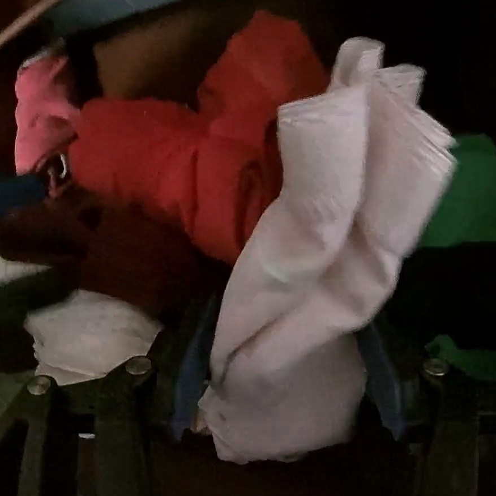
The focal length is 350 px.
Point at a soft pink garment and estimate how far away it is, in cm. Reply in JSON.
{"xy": [366, 162], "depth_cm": 7.6}
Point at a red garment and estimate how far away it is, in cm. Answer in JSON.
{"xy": [206, 172], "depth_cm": 12.1}
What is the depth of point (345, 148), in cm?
7.2
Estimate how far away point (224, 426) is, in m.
0.091
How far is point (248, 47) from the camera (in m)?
0.135
